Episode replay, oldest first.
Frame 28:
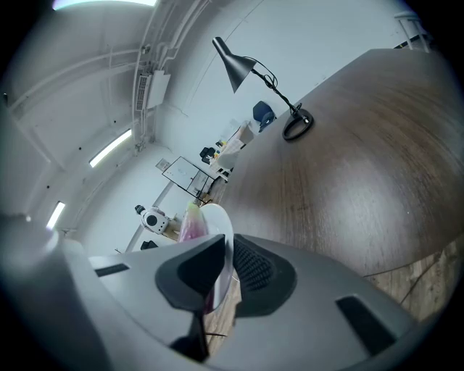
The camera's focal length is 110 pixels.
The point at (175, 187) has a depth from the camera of 3.70 meters.
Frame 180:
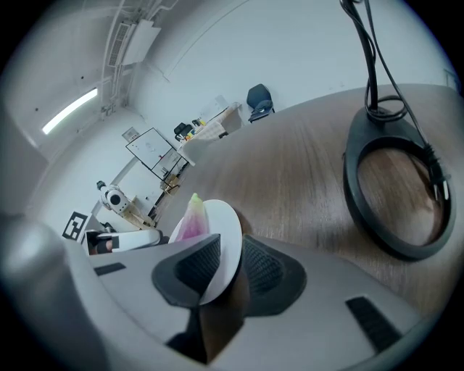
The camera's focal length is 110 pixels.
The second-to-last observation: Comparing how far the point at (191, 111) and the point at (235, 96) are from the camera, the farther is the point at (191, 111).
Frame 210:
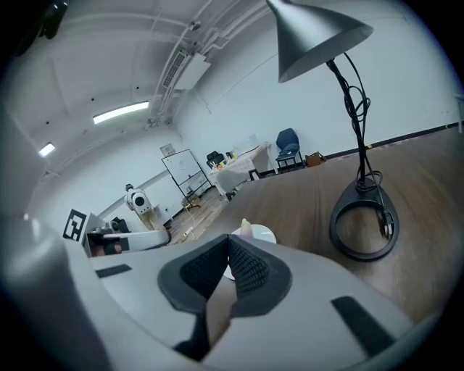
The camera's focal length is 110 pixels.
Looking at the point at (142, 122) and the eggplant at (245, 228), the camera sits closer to the eggplant at (245, 228).
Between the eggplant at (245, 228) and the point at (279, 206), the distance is 0.14 meters.
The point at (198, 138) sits 3.25 meters from the camera.
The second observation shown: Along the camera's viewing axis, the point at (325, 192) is 0.10 meters out.
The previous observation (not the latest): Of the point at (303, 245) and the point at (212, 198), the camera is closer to the point at (303, 245).
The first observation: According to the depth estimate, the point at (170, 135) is 3.39 meters from the camera.
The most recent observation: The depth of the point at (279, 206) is 0.33 meters.
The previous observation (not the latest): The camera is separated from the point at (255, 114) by 1.61 meters.
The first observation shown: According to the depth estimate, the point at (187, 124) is 2.91 meters from the camera.
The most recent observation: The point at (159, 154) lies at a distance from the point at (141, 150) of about 0.64 meters.
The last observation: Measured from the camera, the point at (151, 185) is 3.02 meters away.
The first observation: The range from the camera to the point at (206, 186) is 4.26 meters.
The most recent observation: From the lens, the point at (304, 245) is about 0.18 meters away.
